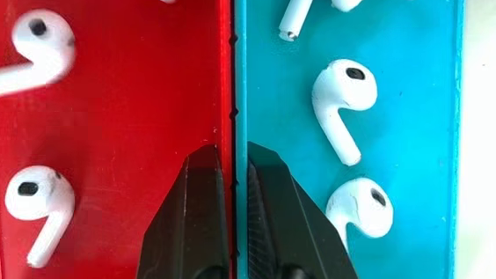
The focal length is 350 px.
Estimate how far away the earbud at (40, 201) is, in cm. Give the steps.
Actual size ≈ 3.0 cm
Opposite edges: (27, 167), (56, 243)
Size in pixels = √((56 - 27)² + (243 - 167)²) = 81 px
Depth = focal length · actual size / size in pixels = 350 · 3.0 / 81 = 13.0 cm
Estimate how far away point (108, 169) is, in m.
0.128
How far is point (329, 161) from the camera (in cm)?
13.1
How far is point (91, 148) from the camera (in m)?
0.128
